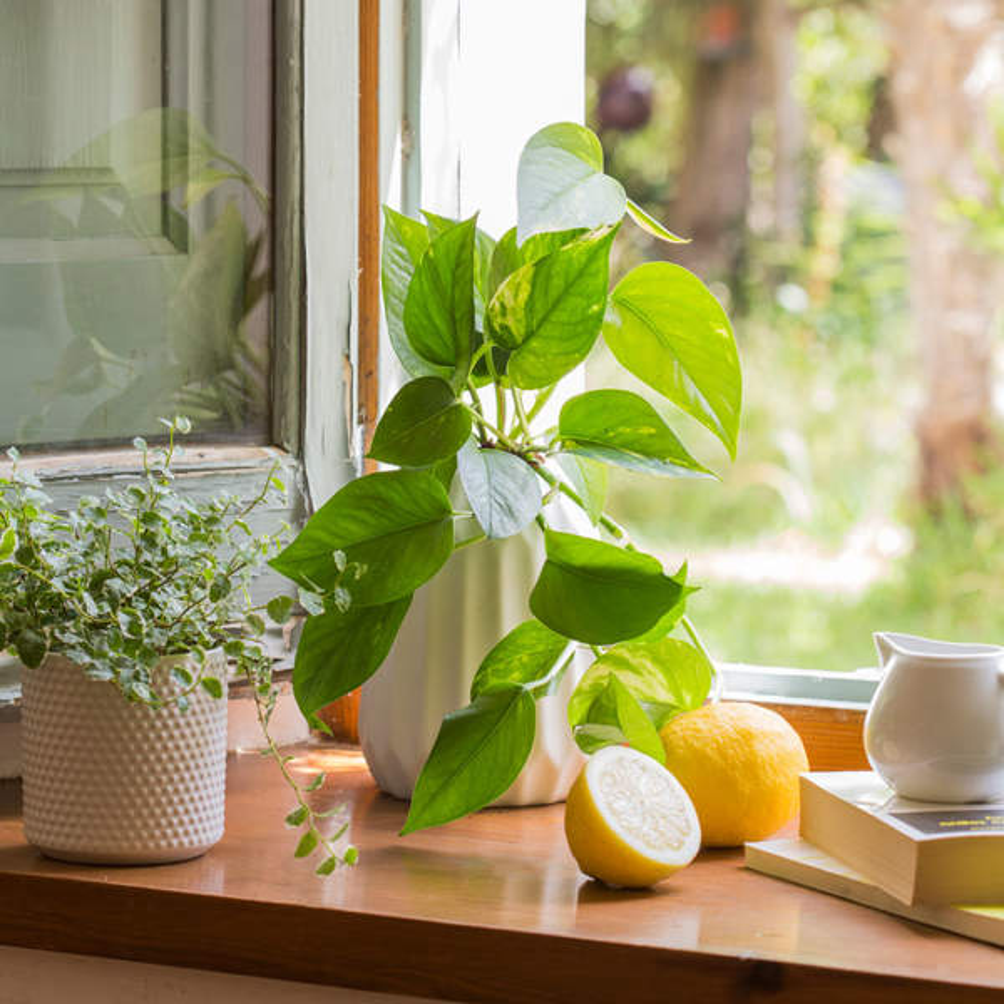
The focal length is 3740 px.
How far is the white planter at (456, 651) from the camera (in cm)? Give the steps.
Edge pixels: (550, 502), (550, 804)
True size ≈ 15.1 cm
Size in pixels = 804 - 502 = 302 px
Distance from the camera = focal length · true size / size in pixels = 3740 · 15.1 / 302 = 187.0 cm
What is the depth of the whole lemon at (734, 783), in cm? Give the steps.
Edge pixels: (665, 764), (808, 764)
True size ≈ 6.9 cm
Size in pixels = 808 - 665 = 143 px
Distance from the camera = focal length · true size / size in pixels = 3740 · 6.9 / 143 = 180.5 cm
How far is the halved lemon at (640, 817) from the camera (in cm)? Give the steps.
Edge pixels: (629, 747), (629, 889)
True size ≈ 6.6 cm
Size in pixels = 889 - 747 = 142 px
Distance from the camera = focal length · true size / size in pixels = 3740 · 6.6 / 142 = 173.8 cm
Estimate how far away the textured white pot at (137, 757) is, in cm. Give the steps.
Edge pixels: (166, 658), (166, 863)
True size ≈ 9.5 cm
Size in pixels = 863 - 658 = 205 px
Distance from the camera = focal length · true size / size in pixels = 3740 · 9.5 / 205 = 173.3 cm
